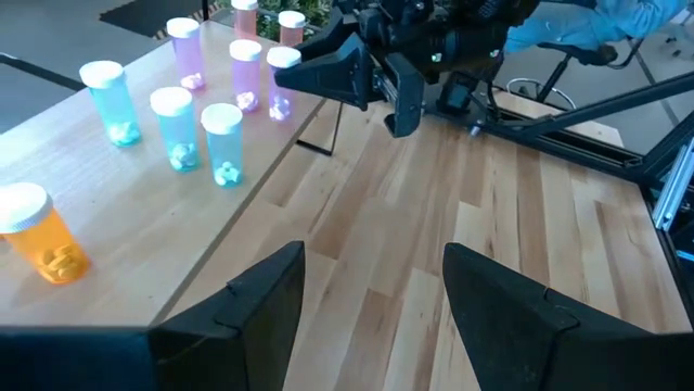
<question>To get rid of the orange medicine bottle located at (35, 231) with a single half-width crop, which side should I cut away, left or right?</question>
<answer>left</answer>
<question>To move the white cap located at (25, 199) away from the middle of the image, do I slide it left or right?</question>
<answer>left</answer>
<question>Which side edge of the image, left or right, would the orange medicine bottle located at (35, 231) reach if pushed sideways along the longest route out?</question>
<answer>right</answer>
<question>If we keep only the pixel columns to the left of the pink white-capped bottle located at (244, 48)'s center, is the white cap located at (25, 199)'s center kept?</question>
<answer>yes</answer>
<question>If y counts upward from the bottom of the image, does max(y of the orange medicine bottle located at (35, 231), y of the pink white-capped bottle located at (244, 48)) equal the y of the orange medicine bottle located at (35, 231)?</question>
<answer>no</answer>
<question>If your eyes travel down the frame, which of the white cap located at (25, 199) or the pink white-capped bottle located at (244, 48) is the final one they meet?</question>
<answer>the white cap</answer>
